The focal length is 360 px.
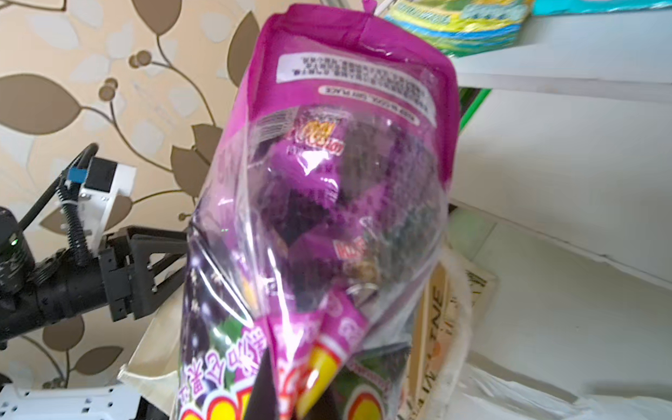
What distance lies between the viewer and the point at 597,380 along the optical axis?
0.42 meters

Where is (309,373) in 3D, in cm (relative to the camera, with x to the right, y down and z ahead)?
(-0.6, 2.9, 7.6)

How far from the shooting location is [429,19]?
27.2cm

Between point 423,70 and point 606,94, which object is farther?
point 606,94

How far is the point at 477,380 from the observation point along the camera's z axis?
18.57 inches

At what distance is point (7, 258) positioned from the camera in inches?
10.84

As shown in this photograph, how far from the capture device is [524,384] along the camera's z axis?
1.477 ft

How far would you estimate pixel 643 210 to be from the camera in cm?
32.6

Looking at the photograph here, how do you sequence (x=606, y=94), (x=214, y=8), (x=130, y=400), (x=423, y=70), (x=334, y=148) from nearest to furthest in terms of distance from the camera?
(x=334, y=148)
(x=423, y=70)
(x=606, y=94)
(x=130, y=400)
(x=214, y=8)

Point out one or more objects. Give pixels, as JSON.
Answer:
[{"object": "purple snack packet", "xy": [330, 191]}]

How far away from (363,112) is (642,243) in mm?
300

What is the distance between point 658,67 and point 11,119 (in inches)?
30.03

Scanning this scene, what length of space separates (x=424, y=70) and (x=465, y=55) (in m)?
0.14

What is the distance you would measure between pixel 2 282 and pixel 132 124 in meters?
0.43

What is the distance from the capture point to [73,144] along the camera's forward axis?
58.8 cm

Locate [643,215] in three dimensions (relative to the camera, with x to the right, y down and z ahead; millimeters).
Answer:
(241, 1, 324)

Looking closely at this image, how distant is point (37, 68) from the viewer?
518 mm
